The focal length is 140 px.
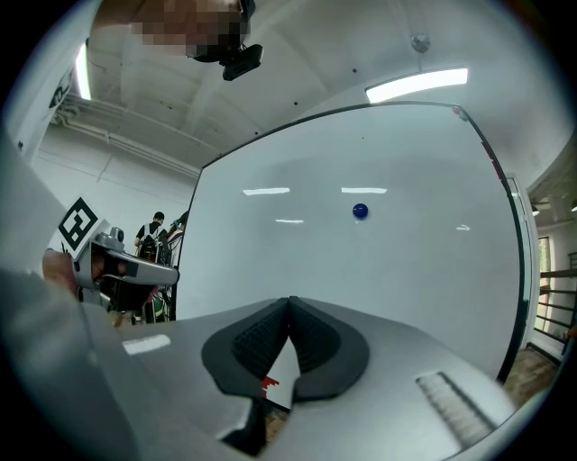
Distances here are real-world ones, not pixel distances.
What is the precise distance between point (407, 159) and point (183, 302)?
0.913 meters

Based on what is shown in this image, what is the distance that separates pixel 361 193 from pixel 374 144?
5.72 inches

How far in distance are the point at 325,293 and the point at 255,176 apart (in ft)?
1.304

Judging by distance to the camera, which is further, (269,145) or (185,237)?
(185,237)

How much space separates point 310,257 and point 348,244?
0.080 metres

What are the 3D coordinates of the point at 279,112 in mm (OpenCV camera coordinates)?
(-162, -2138, 2033)

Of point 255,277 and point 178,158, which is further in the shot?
point 178,158

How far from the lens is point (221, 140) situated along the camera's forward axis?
8.522 feet

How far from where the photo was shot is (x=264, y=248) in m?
0.335

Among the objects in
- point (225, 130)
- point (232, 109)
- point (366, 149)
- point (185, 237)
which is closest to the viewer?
point (366, 149)

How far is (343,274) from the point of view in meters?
0.237

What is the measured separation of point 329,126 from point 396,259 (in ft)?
1.309

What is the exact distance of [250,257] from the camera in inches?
13.74

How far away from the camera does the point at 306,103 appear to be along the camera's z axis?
182.3 centimetres

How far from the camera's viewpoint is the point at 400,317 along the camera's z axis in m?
0.170

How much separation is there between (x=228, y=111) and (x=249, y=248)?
2.943 m

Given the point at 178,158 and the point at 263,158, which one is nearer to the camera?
the point at 263,158

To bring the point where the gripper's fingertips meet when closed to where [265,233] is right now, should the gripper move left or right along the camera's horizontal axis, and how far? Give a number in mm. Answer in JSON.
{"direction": "left", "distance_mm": 53}

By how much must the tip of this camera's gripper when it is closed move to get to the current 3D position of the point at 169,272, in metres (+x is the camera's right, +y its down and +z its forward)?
(-0.163, 0.008, 0.048)

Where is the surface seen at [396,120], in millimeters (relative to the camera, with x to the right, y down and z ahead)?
(293, -301, 252)

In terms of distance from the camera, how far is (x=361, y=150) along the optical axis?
0.280 metres

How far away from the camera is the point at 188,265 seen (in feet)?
1.664

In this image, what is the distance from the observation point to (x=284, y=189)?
35.4cm

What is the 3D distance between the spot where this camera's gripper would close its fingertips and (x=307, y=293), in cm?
17.4

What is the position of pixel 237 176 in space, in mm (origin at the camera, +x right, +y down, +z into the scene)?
(-194, -201, 479)

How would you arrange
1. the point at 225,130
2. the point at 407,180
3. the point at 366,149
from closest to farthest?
the point at 407,180 < the point at 366,149 < the point at 225,130

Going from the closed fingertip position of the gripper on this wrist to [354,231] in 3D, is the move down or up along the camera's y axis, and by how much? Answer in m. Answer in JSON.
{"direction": "up", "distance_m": 0.050}
